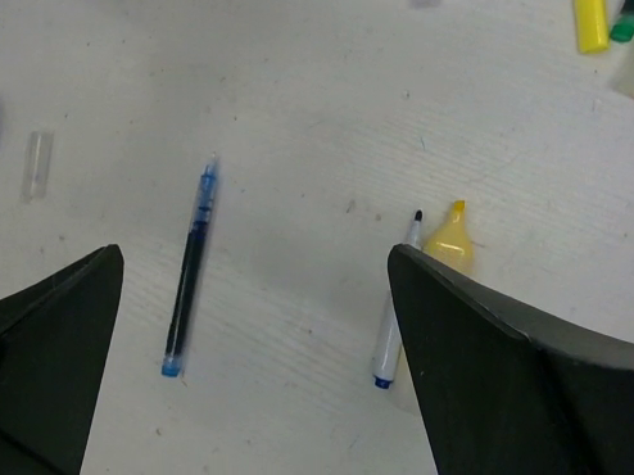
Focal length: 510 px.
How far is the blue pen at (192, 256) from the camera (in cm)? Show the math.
Physical size ≈ 12.4 cm
Edge pixels: (170, 377), (212, 156)
Apparent size = √((212 − 170)² + (377 − 156)²) = 225 px
Distance from the camera = focal length × physical size ÷ apparent size = 510 × 12.4 ÷ 225 = 28.1 cm
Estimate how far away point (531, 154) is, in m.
0.247
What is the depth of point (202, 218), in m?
0.282
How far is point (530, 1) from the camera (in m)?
0.255
